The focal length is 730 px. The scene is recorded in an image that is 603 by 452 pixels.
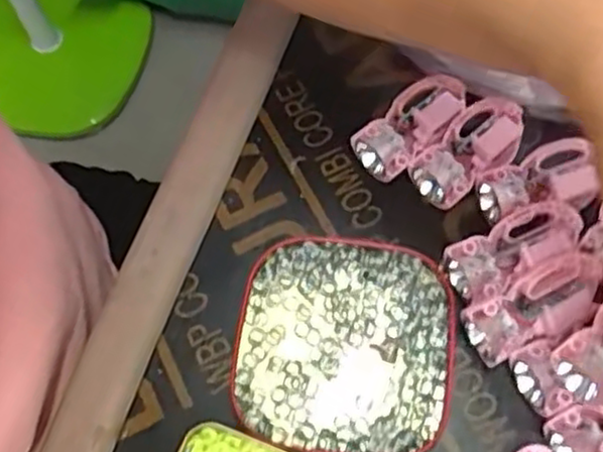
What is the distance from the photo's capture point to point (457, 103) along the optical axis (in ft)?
1.226

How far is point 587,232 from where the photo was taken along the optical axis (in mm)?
351

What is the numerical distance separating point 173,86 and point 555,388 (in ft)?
3.549

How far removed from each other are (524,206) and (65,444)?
0.240 m

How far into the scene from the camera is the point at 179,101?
1.305 meters

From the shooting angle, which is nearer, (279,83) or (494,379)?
(494,379)

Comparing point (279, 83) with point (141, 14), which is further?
point (141, 14)

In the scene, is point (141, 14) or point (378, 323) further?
point (141, 14)

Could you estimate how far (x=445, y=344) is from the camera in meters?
0.348

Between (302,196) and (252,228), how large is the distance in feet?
0.103

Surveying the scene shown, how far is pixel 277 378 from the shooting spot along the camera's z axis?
0.347 m

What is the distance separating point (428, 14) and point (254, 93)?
0.500ft

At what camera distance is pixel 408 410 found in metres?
0.340

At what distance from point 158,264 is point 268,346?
0.223 ft

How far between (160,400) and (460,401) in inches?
5.47

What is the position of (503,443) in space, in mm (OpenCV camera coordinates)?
(91, 96, 334)

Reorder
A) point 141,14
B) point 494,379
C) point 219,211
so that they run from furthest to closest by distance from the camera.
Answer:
1. point 141,14
2. point 219,211
3. point 494,379

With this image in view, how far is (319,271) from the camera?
364 millimetres

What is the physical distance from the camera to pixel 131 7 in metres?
1.257

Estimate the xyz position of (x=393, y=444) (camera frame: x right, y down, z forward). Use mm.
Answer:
(42, 97, 333)

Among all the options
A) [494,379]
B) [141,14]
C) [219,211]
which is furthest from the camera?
[141,14]

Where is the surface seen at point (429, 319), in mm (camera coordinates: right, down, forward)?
(61, 44, 352)

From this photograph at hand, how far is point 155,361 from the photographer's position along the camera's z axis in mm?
353
